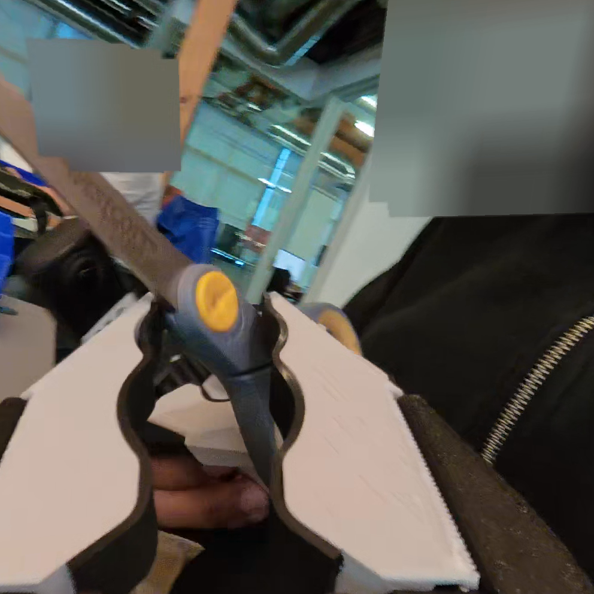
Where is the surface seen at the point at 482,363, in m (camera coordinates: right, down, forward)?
(0.092, 0.037, 0.269)

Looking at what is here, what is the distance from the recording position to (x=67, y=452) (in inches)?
2.89

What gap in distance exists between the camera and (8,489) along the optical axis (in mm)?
65

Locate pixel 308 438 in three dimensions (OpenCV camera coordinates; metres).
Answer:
(0.001, 0.025, 0.084)

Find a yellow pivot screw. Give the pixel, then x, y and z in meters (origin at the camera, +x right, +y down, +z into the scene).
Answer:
(215, 298), at (-0.024, 0.001, 0.131)

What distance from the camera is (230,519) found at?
8.96 inches

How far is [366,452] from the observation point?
3.26 inches

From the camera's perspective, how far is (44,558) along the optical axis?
2.22 inches

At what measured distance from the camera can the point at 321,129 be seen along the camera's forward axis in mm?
4243

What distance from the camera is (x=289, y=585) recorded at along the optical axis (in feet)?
0.717

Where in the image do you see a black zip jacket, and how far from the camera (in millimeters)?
(574, 394), 228 millimeters

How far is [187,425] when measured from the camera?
186 mm
